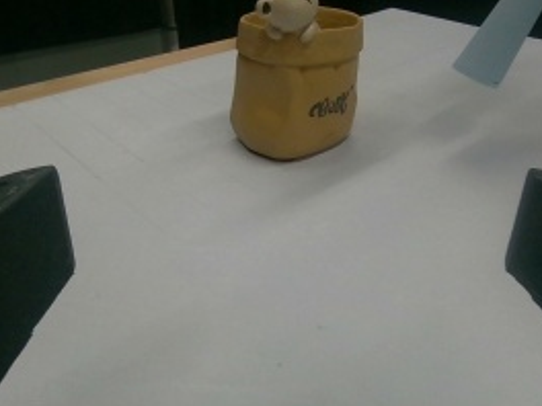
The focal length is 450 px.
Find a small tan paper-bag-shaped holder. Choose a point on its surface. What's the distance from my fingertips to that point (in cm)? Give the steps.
Where the fingertips would meet: pixel (287, 192), depth ≈ 10.8 cm
Small tan paper-bag-shaped holder: pixel (294, 89), depth ≈ 25.5 cm
Forward = object depth - fingertip depth = 25.5 - 10.8 = 14.7 cm
Right of the fingertips ≈ 1.1 cm
Down from the fingertips ≈ -6.6 cm
Total distance = √(forward² + right² + down²) = √(14.7² + 1.1² + (-6.6)²) = 16.2 cm
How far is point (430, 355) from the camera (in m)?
0.17
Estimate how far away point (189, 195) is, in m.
0.25
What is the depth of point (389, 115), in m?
0.34
